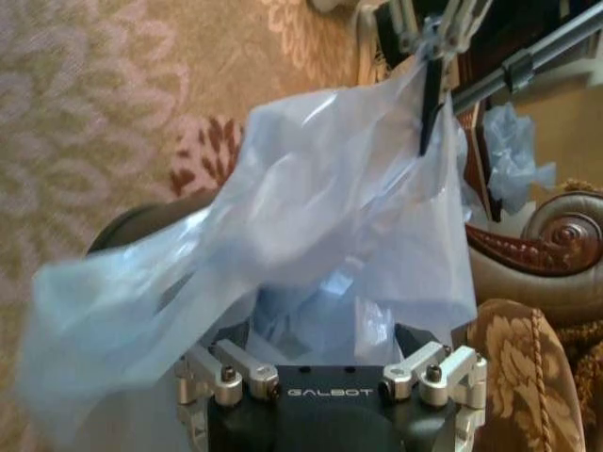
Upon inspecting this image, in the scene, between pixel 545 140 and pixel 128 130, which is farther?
pixel 545 140

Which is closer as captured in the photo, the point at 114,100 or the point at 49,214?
the point at 49,214

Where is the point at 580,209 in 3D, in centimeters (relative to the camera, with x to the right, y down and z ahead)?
(76.9, -4.9, 84.9)

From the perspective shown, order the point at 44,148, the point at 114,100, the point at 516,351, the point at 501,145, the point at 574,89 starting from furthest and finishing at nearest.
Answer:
the point at 574,89, the point at 501,145, the point at 516,351, the point at 114,100, the point at 44,148

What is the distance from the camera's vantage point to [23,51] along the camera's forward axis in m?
0.353

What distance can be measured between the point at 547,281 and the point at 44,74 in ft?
3.567

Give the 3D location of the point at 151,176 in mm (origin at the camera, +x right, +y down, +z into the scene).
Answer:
(-230, -63, 458)

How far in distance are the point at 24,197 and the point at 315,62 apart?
63.2 centimetres

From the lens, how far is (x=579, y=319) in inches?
30.16

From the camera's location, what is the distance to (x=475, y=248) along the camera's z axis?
0.977 meters

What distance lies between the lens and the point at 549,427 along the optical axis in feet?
2.050

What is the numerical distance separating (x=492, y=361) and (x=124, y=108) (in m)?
0.826

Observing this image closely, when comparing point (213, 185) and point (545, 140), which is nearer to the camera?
point (213, 185)

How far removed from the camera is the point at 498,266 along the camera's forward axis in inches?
35.67

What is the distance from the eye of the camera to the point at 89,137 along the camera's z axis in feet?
1.310

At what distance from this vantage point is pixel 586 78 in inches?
74.33

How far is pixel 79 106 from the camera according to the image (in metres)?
0.392

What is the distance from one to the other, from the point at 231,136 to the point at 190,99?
87mm

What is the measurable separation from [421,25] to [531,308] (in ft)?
2.465

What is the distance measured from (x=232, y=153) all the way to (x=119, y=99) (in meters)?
0.194

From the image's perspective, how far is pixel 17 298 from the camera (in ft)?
1.123

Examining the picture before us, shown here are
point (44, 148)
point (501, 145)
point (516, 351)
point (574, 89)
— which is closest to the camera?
point (44, 148)

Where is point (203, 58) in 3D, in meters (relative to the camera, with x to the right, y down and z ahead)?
(-0.176, -0.228, 0.535)
